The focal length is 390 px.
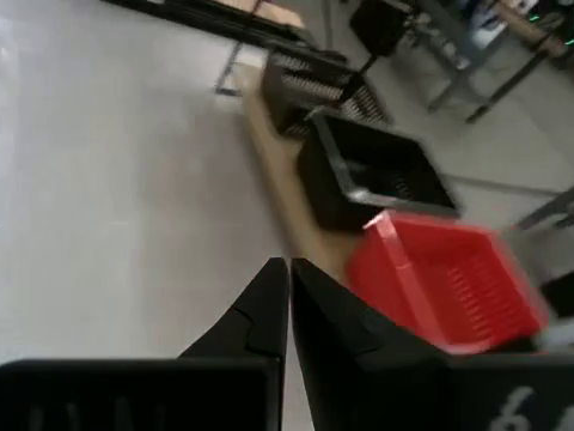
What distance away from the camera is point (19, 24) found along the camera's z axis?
39.5 centimetres

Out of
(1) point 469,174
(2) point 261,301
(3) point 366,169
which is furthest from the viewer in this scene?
(1) point 469,174

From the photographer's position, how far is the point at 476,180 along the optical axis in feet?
8.672

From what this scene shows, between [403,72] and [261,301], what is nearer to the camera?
[261,301]

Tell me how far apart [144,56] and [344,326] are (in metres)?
0.490

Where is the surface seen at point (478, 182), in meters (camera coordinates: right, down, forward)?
(1.265, -0.218, 2.657)

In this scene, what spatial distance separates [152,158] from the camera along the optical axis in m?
0.380

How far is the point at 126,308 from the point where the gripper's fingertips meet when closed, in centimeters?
21.9

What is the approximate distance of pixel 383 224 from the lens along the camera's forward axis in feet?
1.019

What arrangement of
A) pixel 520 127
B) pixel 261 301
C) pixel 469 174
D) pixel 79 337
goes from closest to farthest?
pixel 261 301, pixel 79 337, pixel 469 174, pixel 520 127

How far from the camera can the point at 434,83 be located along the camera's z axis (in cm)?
333.4

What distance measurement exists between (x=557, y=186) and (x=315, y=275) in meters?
3.919

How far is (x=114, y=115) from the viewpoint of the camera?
1.273 ft

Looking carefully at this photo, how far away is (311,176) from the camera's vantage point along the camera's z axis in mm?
378

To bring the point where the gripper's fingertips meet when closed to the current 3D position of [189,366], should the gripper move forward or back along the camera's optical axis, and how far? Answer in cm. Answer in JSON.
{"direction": "back", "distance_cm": 7.6}

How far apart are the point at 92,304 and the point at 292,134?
0.264 m

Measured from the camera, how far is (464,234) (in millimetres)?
382

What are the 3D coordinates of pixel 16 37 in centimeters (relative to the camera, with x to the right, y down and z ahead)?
(-28.1, -18.4, 38.3)

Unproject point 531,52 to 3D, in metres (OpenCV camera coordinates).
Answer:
(1.888, -1.264, 3.116)

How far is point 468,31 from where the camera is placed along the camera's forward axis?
2.939 metres

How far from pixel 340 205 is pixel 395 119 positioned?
242.9 centimetres

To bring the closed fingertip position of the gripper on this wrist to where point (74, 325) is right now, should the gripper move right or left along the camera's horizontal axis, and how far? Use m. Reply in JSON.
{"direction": "left", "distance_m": 0.149}

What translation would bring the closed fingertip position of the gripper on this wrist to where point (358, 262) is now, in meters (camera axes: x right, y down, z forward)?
(0.053, 0.019, 0.204)

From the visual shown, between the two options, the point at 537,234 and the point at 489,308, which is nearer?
the point at 489,308

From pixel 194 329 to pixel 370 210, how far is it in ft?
0.573

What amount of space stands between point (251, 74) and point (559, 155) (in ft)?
14.051

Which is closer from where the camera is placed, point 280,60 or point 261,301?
point 261,301
